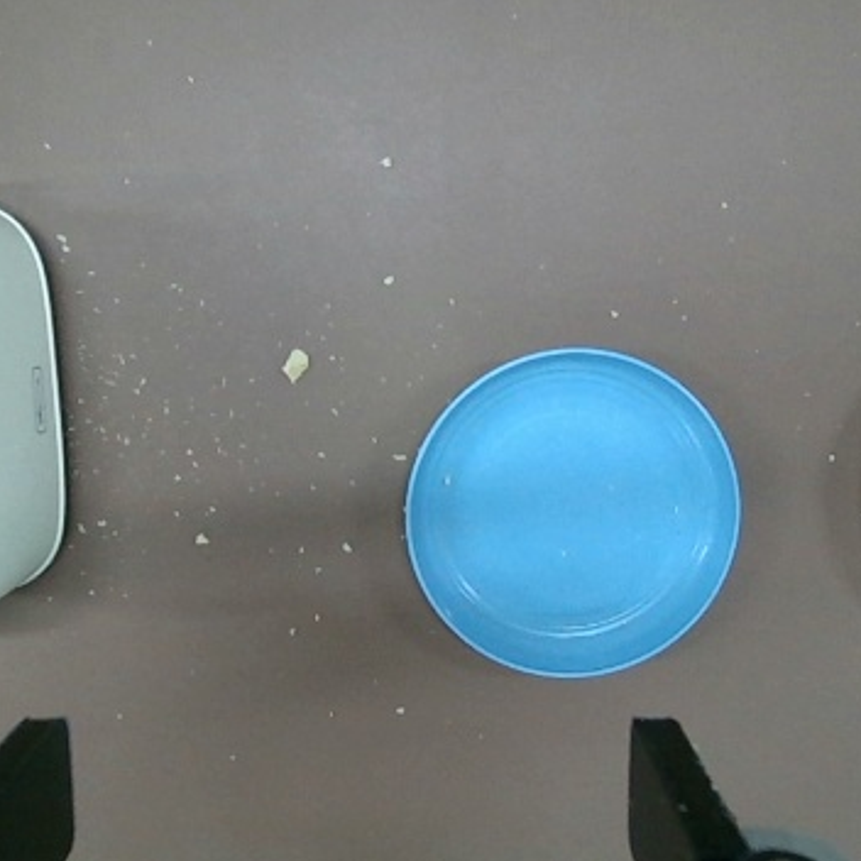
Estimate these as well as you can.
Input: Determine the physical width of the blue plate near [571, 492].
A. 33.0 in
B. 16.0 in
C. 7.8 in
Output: C.
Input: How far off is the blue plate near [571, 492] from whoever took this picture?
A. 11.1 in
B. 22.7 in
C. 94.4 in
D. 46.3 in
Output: B.
